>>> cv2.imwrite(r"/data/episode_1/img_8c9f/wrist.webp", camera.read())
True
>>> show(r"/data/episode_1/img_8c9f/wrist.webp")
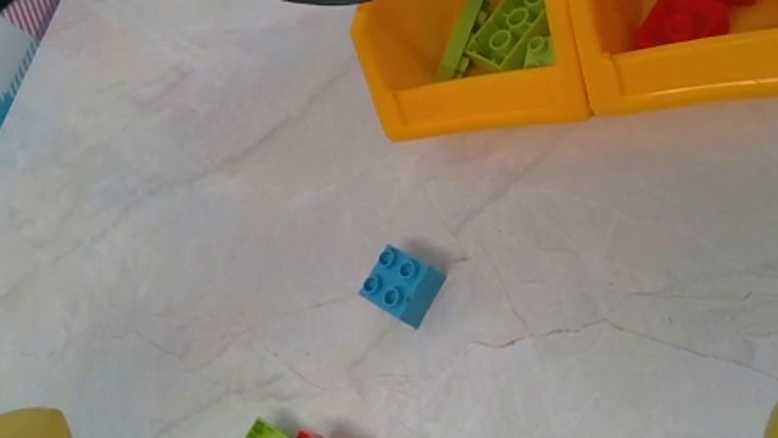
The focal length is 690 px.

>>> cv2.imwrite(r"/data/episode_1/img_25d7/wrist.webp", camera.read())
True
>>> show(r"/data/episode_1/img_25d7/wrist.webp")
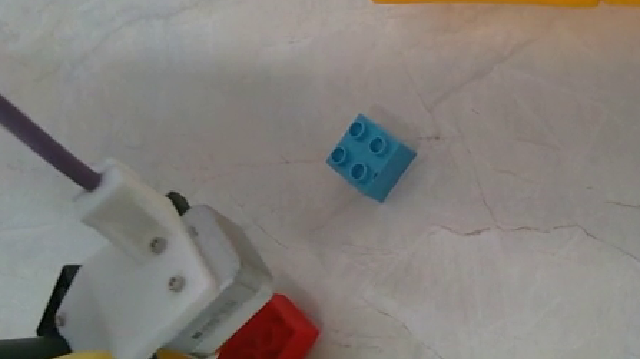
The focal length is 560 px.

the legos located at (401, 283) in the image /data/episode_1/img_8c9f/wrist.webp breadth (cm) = 3.6
